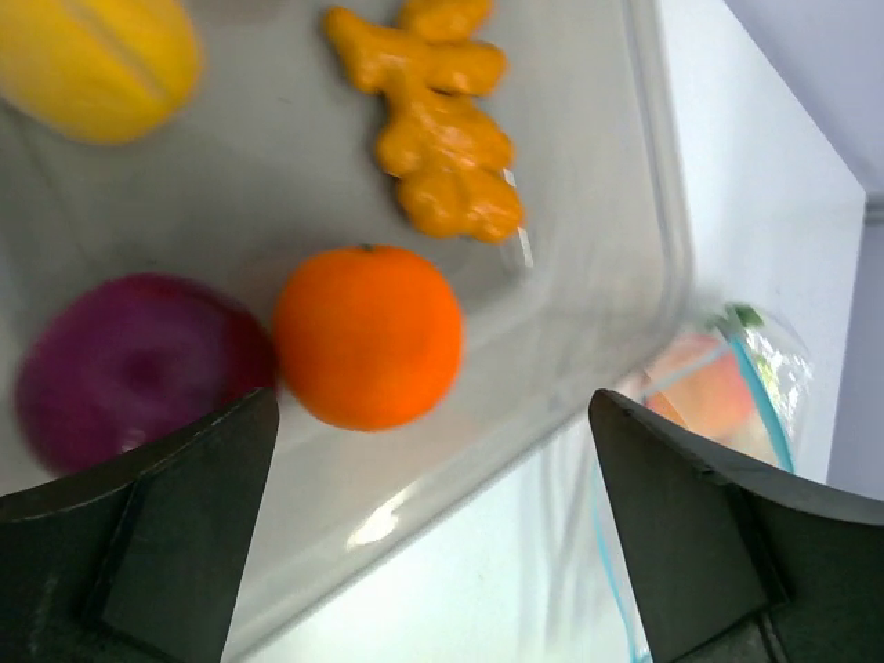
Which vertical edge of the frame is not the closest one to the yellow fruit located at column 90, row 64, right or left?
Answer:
right
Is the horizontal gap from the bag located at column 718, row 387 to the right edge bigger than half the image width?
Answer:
no
